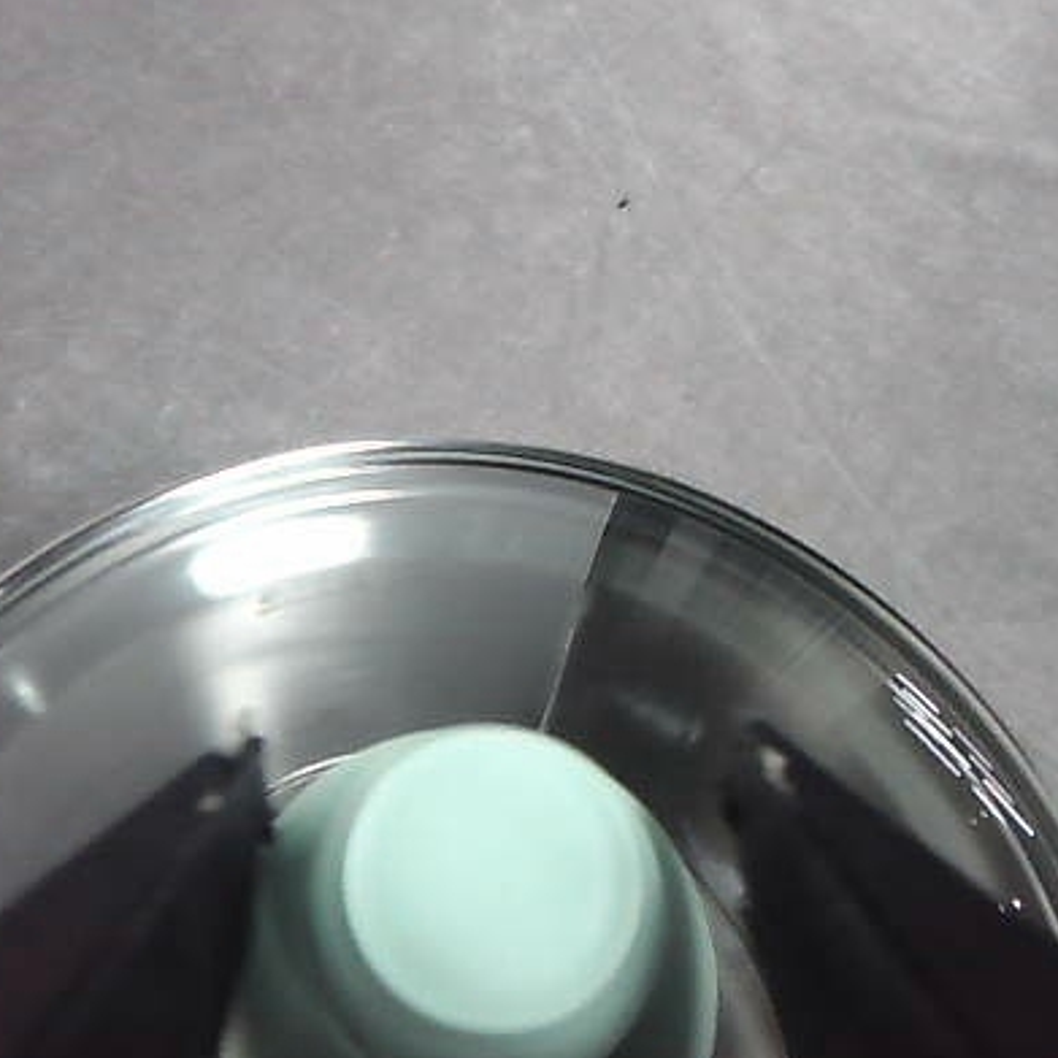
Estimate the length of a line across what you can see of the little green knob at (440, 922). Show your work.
Actual span ≈ 4.2 cm
Edge pixels: (253, 922), (710, 922)
Apparent span = 710 - 253 = 457 px
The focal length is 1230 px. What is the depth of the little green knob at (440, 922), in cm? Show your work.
Distance from the camera = focal length × actual span / apparent span = 1230 × 4.2 / 457 = 11.3 cm
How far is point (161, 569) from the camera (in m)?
0.168
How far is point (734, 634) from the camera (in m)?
0.180
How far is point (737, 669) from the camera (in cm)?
17.9
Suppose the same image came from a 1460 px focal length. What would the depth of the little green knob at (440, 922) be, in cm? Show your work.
Distance from the camera = focal length × actual span / apparent span = 1460 × 4.2 / 457 = 13.4 cm
